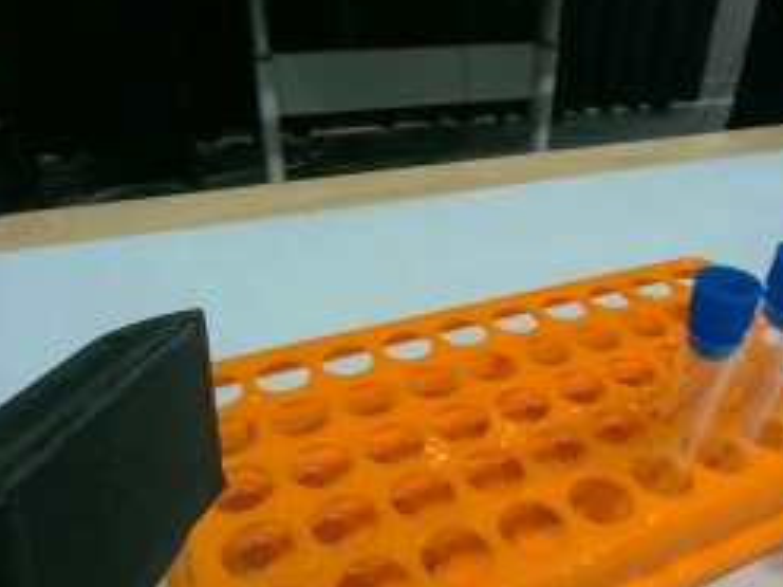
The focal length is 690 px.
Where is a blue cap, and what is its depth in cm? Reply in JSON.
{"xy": [727, 290], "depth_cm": 16.0}
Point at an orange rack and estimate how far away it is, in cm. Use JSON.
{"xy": [435, 537], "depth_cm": 18.3}
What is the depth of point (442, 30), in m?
2.04
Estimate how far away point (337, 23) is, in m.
1.89
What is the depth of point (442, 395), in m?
0.24
